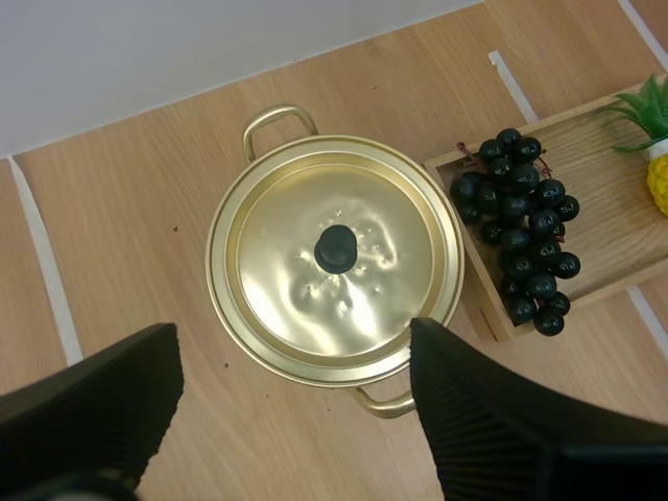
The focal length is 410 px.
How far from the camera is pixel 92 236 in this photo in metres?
0.337

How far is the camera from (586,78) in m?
0.403

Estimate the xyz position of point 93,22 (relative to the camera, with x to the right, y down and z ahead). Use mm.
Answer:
(-167, -153, 271)

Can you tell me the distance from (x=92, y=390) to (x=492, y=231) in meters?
0.306

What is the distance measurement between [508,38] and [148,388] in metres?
0.454

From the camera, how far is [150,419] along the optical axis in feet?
0.330

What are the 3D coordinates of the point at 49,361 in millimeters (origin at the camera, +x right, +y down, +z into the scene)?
(-226, 87, 311)

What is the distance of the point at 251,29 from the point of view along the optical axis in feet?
1.089

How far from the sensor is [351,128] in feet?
1.235

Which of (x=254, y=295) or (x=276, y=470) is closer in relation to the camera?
(x=254, y=295)

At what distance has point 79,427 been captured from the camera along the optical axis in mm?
75

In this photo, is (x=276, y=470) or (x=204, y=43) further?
(x=204, y=43)

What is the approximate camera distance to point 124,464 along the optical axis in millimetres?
89

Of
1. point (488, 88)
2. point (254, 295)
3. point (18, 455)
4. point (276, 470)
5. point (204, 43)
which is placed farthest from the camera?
point (488, 88)

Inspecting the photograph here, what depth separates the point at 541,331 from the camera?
29.5cm

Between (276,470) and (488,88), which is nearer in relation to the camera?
(276,470)

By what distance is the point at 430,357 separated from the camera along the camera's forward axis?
102 mm

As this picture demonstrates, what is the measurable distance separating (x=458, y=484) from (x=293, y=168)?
235 millimetres

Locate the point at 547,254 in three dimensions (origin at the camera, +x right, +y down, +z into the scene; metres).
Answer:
(0.153, 0.004, 0.299)

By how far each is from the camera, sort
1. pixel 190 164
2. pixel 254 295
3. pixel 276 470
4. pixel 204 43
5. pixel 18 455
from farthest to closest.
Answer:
1. pixel 190 164
2. pixel 204 43
3. pixel 276 470
4. pixel 254 295
5. pixel 18 455

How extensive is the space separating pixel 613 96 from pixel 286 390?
0.390 metres

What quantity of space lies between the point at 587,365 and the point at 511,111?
0.790ft

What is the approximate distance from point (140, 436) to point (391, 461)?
10.15 inches
